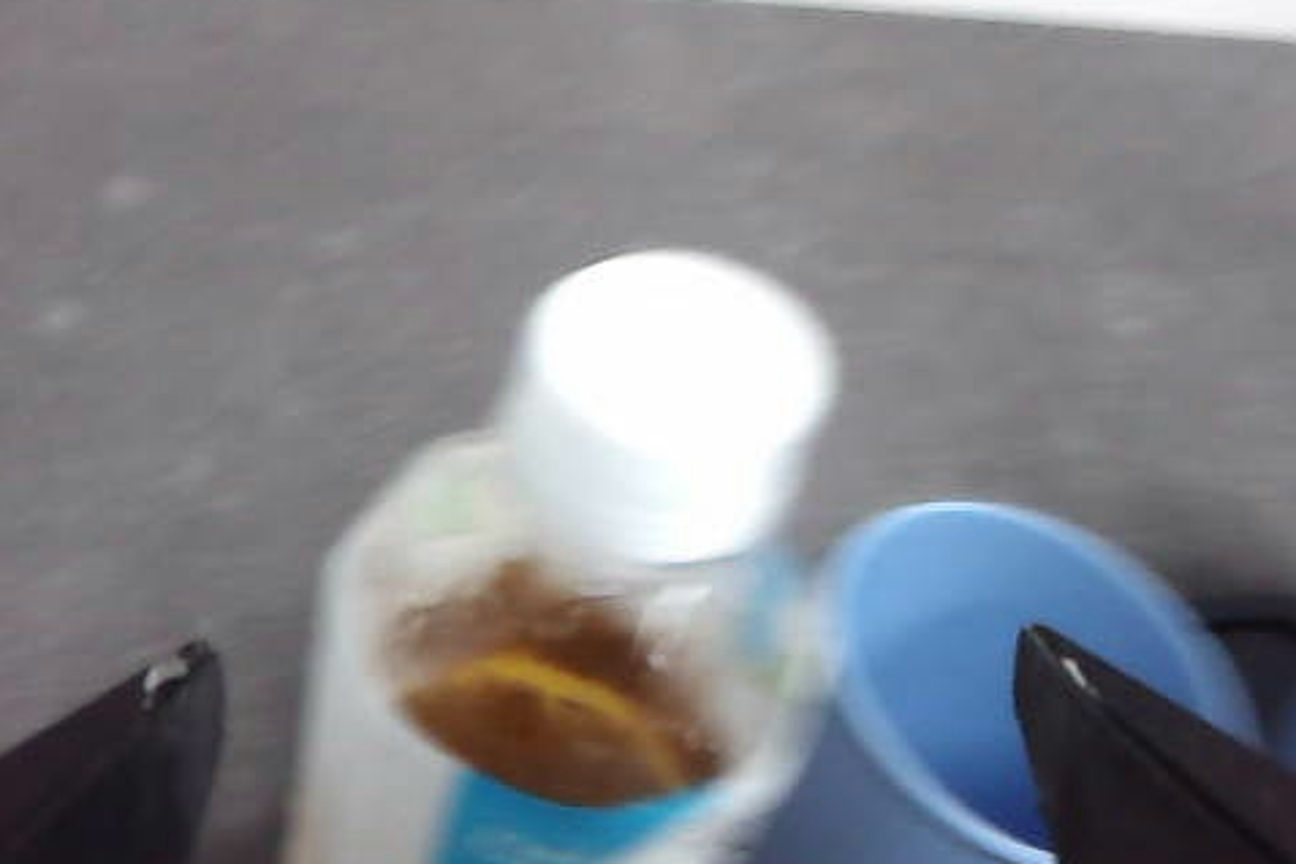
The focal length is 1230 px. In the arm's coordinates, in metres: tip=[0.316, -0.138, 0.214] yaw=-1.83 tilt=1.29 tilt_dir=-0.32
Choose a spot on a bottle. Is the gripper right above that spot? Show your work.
Bottle: at (563, 664)
Going straight down, the gripper lands at: (579, 856)
Offset right in the picture ≈ -0.005 m
Offset up in the picture ≈ 0.012 m
Picture right, in the arm's axes = (cos(yaw), sin(yaw)) = (cos(-1.83), sin(-1.83)) = (-0.256, -0.967)
Picture up, in the arm's axes = (-sin(yaw), cos(yaw)) = (0.967, -0.256)
Move = offset right * picture right + offset up * picture up = -0.005 * (-0.256, -0.967) + 0.012 * (0.967, -0.256) = (0.013, 0.002) m
Target = tip + move = (0.316, -0.138) + (0.013, 0.002) = (0.329, -0.136) m
Length of the move = sqrt(0.013^2 + 0.002^2) = 0.013 m
Lined up (within 0.02 m)? 0.013 < 0.02, so yes
